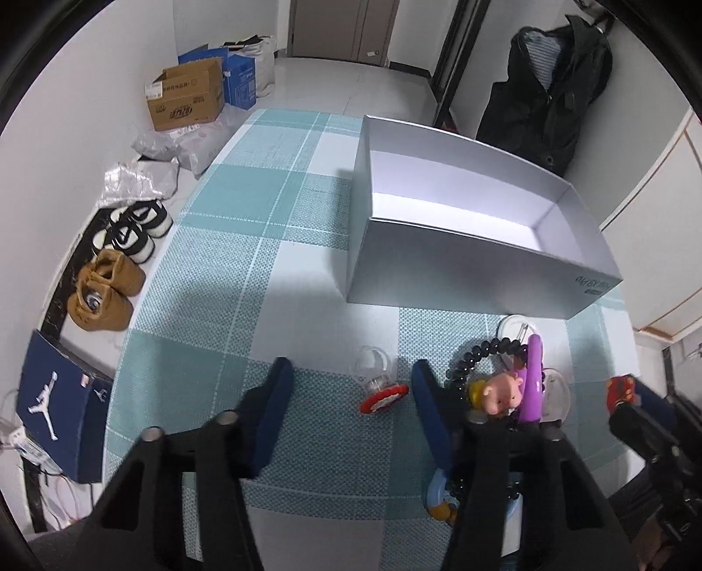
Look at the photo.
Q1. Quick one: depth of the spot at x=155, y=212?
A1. 570 mm

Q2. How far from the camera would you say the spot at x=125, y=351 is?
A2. 109 mm

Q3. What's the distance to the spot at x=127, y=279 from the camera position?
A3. 500 mm

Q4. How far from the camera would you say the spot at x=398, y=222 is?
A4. 93 mm

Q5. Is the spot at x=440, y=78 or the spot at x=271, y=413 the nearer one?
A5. the spot at x=271, y=413

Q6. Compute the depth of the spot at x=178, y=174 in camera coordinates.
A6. 738 mm

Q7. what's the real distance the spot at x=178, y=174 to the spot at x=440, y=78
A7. 1871 mm

